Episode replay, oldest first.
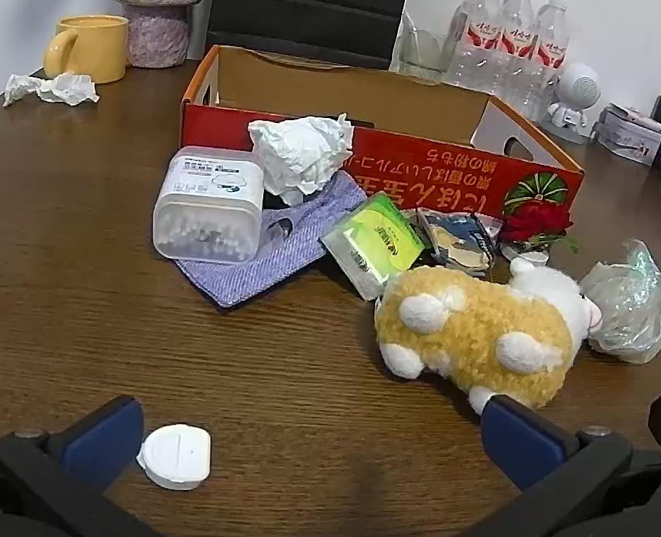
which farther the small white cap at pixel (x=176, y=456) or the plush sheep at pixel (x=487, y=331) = plush sheep
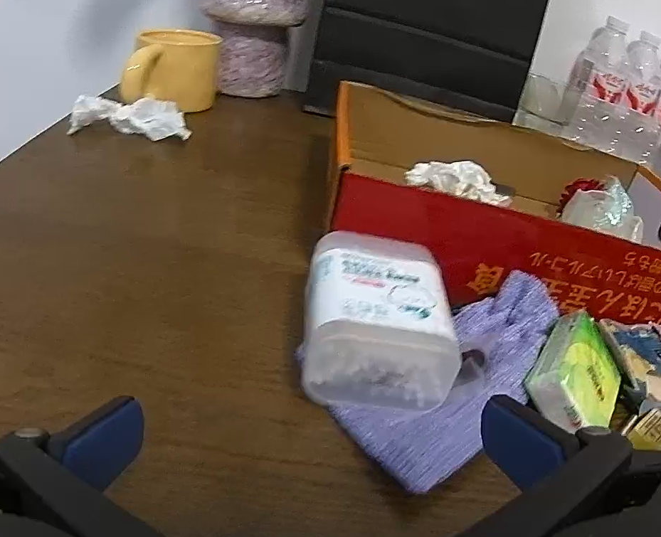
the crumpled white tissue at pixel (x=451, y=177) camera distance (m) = 0.44
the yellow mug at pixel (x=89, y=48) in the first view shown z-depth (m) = 0.56
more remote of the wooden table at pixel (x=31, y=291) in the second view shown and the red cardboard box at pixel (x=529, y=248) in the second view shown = red cardboard box
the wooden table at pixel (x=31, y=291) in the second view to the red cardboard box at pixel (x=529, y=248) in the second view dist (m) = 0.28
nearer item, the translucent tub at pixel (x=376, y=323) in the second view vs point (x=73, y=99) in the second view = translucent tub at pixel (x=376, y=323) in the second view
